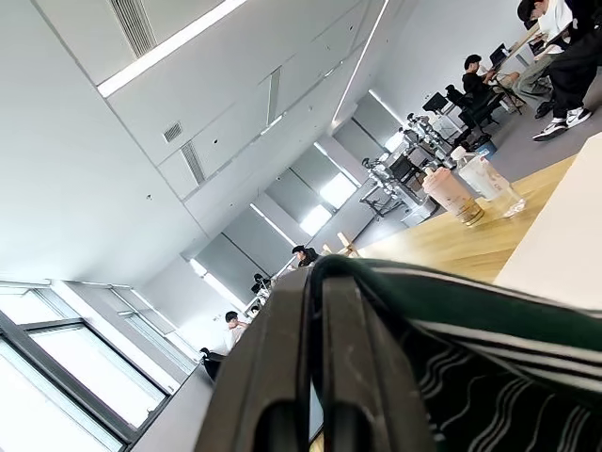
depth at the spot at pixel [543, 303] = 8 cm
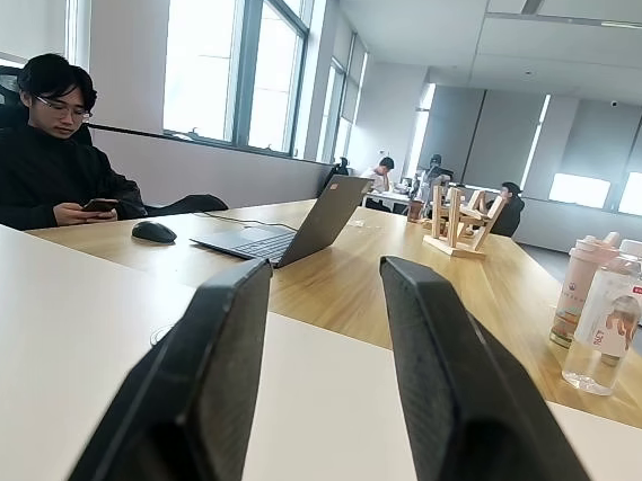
depth at the bottle at [600, 329] = 41 cm
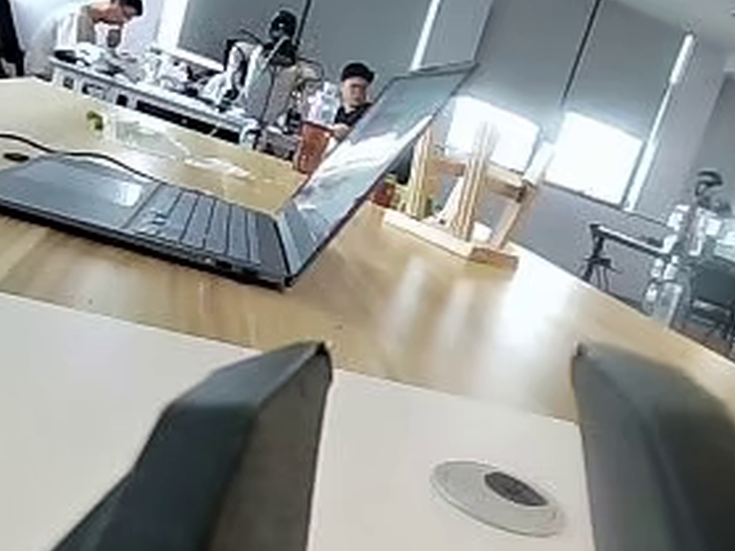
depth at the spot at pixel [256, 291] = 58 cm
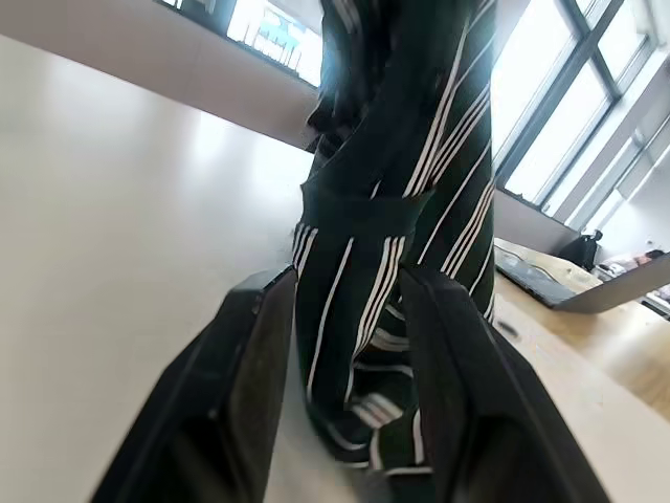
depth at the hanging cloth at [387, 242] = 14 cm
